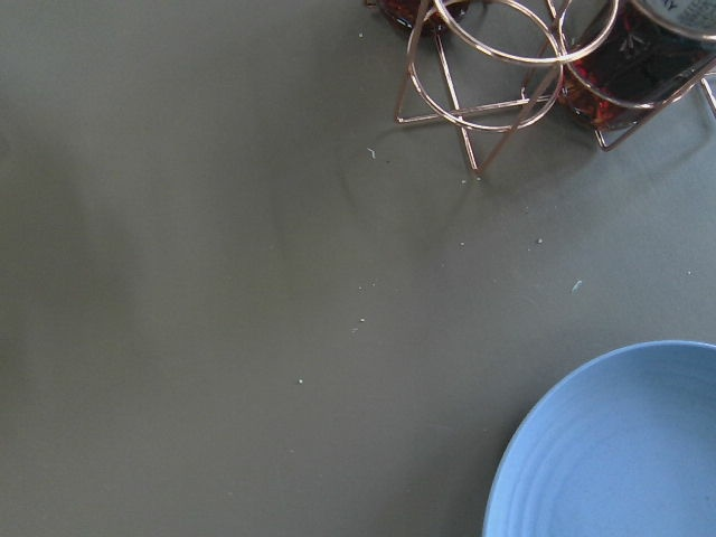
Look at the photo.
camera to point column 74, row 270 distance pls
29.9 cm

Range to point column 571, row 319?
31.5 cm

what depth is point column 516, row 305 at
31.4 cm

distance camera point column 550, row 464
28.7 cm

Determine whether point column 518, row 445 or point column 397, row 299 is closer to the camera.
point column 518, row 445

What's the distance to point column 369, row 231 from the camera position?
31.8 cm

